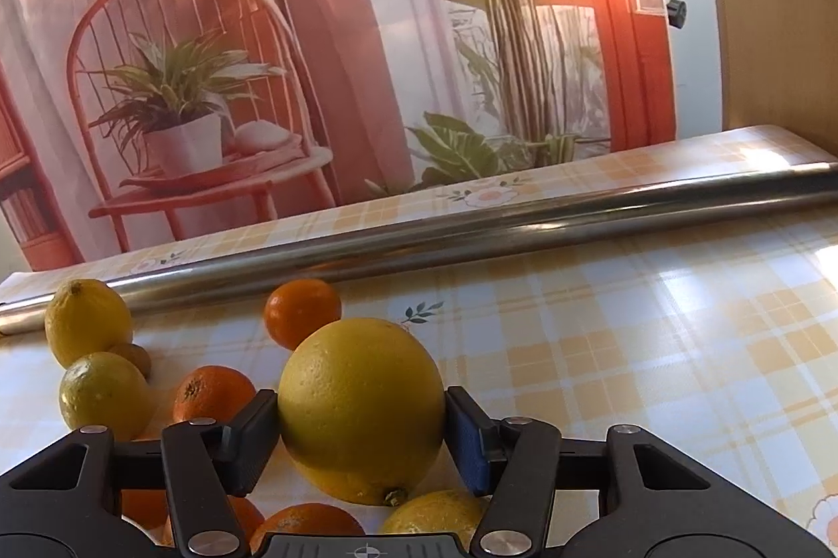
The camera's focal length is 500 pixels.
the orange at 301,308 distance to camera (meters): 0.237
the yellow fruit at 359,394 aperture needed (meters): 0.043
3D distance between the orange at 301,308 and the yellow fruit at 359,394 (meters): 0.123
